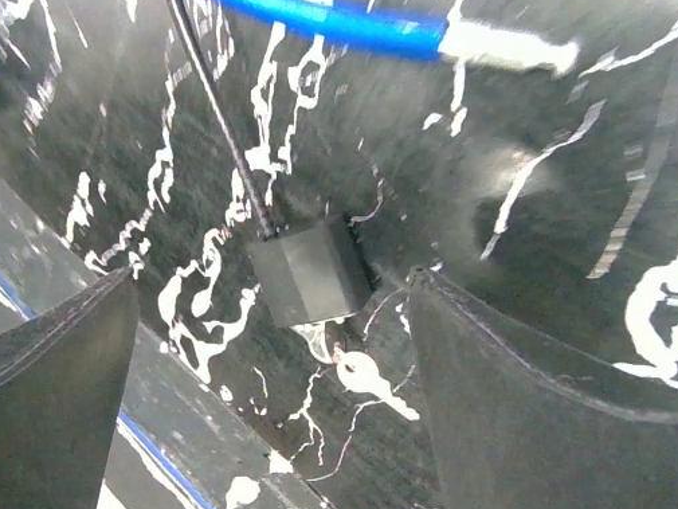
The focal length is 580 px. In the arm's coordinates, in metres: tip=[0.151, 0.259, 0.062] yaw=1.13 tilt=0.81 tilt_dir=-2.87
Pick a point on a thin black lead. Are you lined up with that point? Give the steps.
Thin black lead: at (313, 271)
Going straight down, the gripper lands at: (367, 222)
Gap right in the picture ≈ -0.012 m
Gap up in the picture ≈ -0.016 m
Picture right, in the arm's axes = (cos(yaw), sin(yaw)) = (cos(1.13), sin(1.13)) = (0.427, 0.904)
Picture up, in the arm's axes = (-sin(yaw), cos(yaw)) = (-0.904, 0.427)
Move = gap right × picture right + gap up × picture up = -0.012 × (0.427, 0.904) + (-0.016) × (-0.904, 0.427) = (0.009, -0.018) m
Goal = tip + move = (0.151, 0.259) + (0.009, -0.018) = (0.160, 0.241) m
Distance to move = √(0.009² + (-0.018)²) = 0.02012 m
Lined up (within 0.02 m)? 0.02012 ≥ 0.02, so no
